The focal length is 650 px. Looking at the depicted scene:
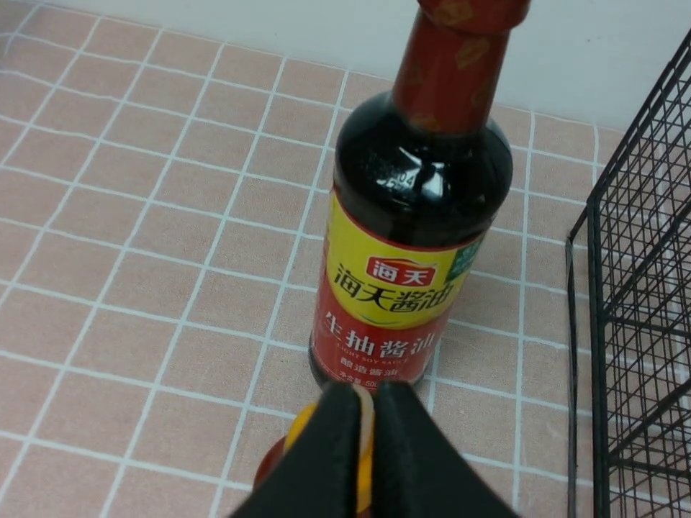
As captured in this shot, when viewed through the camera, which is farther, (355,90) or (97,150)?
(355,90)

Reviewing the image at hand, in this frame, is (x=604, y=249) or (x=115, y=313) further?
(x=604, y=249)

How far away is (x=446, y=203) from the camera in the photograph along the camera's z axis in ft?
0.680

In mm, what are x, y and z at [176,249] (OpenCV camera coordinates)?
(-99, -6, 386)

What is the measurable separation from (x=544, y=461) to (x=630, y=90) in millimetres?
282

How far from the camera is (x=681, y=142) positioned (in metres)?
0.493

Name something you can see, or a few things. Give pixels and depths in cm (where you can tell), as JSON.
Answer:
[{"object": "yellow cap", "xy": [297, 431]}, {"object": "soy-sauce bottle", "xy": [412, 237], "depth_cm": 21.6}]

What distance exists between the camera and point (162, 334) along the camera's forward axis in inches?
13.87

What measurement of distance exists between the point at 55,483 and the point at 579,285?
31.1 cm

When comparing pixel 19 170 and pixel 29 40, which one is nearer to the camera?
pixel 19 170

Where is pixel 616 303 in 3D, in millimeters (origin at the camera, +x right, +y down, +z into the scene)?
(136, 23, 325)

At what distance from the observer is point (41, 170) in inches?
16.07

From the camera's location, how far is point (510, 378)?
1.187 feet

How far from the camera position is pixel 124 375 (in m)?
0.336

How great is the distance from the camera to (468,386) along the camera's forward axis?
356mm

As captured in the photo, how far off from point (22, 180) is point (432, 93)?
0.308 meters

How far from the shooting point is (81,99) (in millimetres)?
448

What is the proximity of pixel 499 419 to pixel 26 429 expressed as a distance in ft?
0.778
